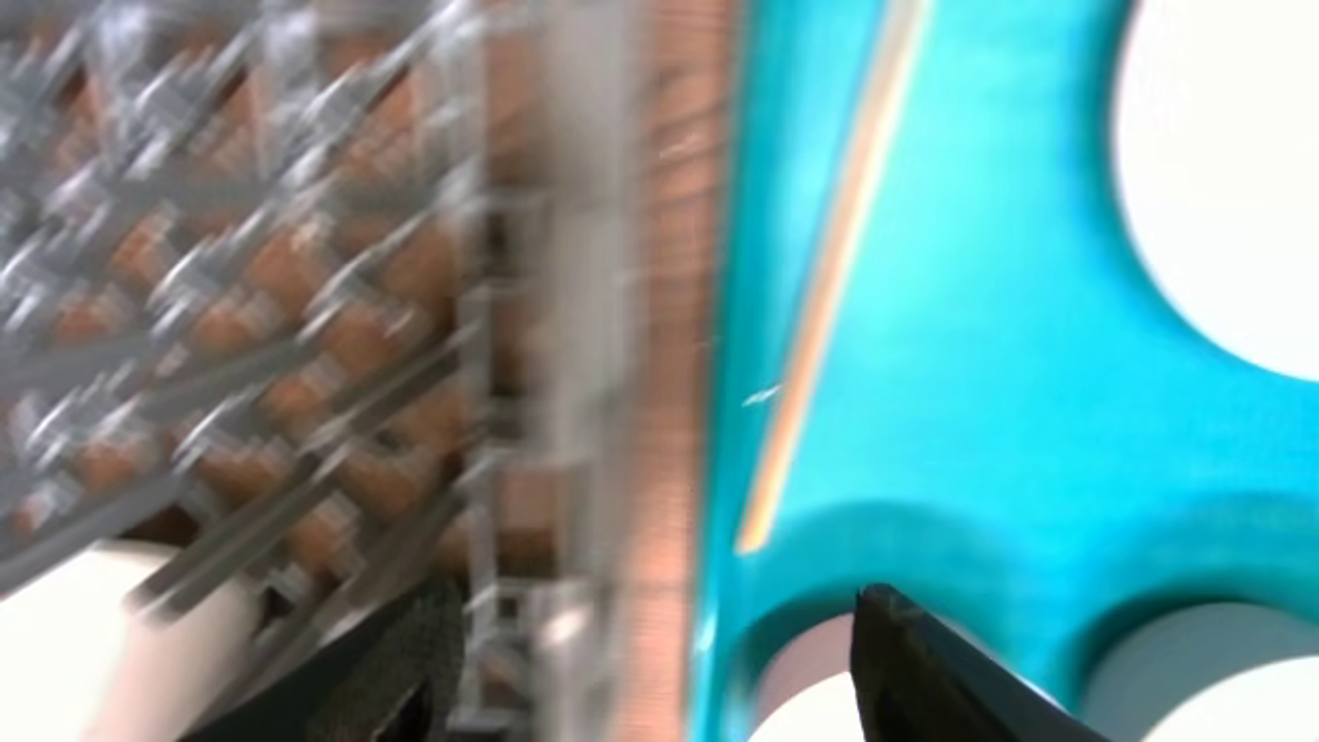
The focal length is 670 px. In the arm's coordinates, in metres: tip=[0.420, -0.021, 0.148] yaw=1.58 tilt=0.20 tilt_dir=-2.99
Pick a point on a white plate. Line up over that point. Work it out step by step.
White plate: at (1216, 116)
Spot straight below the gripper: (672, 360)
Offset right in the image ≈ 0.166 m
Offset up in the image ≈ 0.083 m
Image right, in the arm's axes = (cos(yaw), sin(yaw)) = (cos(1.58), sin(1.58)) = (-0.009, 1.000)
Image up, in the arm's axes = (-sin(yaw), cos(yaw)) = (-1.000, -0.009)
Move = offset right × image right + offset up × image up = 0.166 × (-0.009, 1.000) + 0.083 × (-1.000, -0.009) = (-0.084, 0.165) m
Target = tip + move = (0.420, -0.021) + (-0.084, 0.165) = (0.336, 0.144) m
Distance to move = √((-0.084)² + 0.165²) = 0.185 m
Lined up already (within 0.02 m)? 0.185 ≥ 0.02, so no
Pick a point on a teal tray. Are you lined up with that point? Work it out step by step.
Teal tray: at (1056, 473)
Spot straight below the gripper: (672, 360)
Offset right in the image ≈ 0.143 m
Offset up in the image ≈ -0.040 m
Image right, in the arm's axes = (cos(yaw), sin(yaw)) = (cos(1.58), sin(1.58)) = (-0.009, 1.000)
Image up, in the arm's axes = (-sin(yaw), cos(yaw)) = (-1.000, -0.009)
Move = offset right × image right + offset up × image up = 0.143 × (-0.009, 1.000) + (-0.040) × (-1.000, -0.009) = (0.039, 0.143) m
Target = tip + move = (0.420, -0.021) + (0.039, 0.143) = (0.459, 0.122) m
Distance to move = √(0.039² + 0.143²) = 0.148 m
Lined up (within 0.02 m)? 0.148 ≥ 0.02, so no
